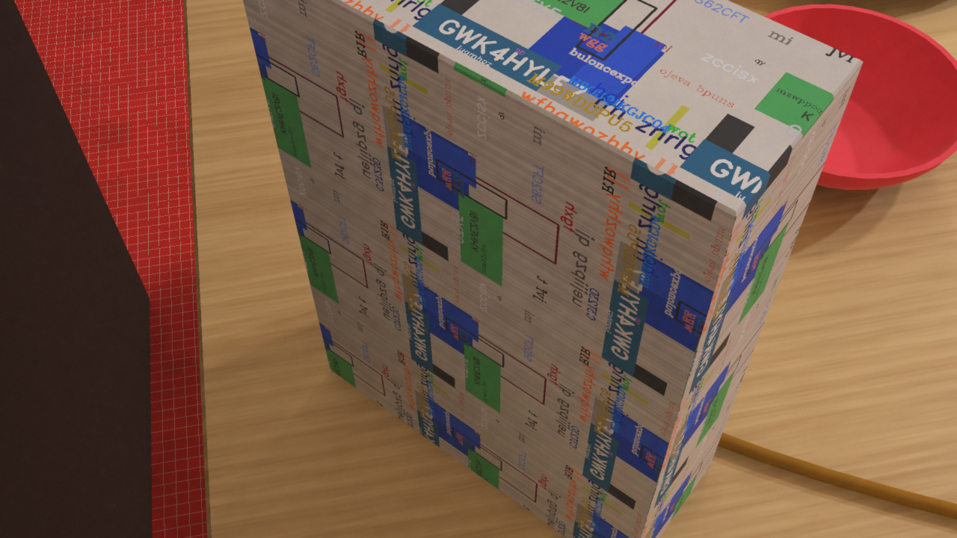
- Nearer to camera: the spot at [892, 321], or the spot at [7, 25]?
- the spot at [892, 321]
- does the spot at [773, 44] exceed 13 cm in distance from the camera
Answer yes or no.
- yes
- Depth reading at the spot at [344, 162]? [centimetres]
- about 31.5 cm
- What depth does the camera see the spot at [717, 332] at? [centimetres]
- about 27.3 cm
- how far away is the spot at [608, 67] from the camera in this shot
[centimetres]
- about 24.6 cm
